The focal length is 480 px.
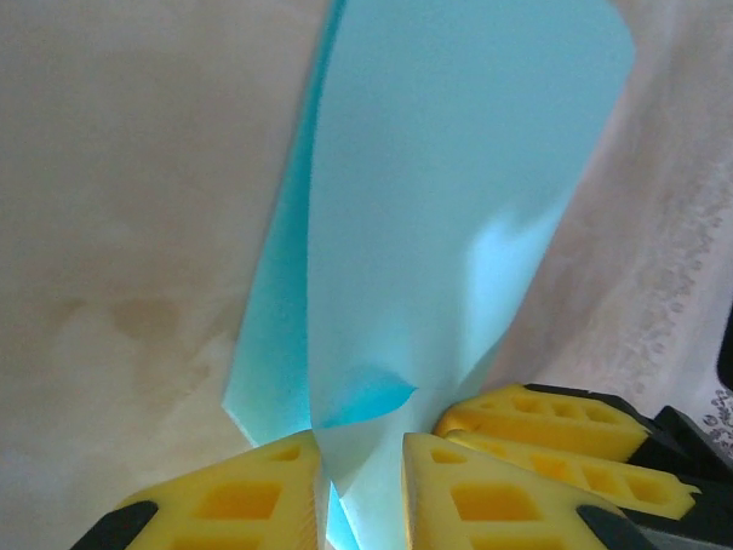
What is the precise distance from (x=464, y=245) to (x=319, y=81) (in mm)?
61

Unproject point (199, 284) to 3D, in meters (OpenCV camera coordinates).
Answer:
(-0.026, 0.001, 0.075)

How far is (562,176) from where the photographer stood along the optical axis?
0.15m

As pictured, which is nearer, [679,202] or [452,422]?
[452,422]

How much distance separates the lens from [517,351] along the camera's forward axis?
0.18 m

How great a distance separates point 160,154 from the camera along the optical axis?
6.4 centimetres

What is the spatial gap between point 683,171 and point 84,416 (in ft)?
0.97

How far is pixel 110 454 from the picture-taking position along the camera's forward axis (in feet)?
0.24

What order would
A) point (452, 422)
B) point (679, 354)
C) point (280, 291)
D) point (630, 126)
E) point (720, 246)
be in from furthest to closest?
point (679, 354)
point (720, 246)
point (630, 126)
point (452, 422)
point (280, 291)

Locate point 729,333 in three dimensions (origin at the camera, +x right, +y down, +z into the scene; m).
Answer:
(0.113, 0.018, 0.147)

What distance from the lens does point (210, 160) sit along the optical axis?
0.228 ft

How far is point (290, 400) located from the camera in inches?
3.85

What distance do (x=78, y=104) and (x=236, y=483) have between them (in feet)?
0.18

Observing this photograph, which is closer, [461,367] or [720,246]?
[461,367]

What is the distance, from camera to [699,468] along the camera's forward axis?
0.470 feet

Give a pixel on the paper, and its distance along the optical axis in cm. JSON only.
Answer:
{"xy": [468, 168], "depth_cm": 11.3}

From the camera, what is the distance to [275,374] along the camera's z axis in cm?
9.3

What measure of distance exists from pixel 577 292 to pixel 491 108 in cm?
11.7
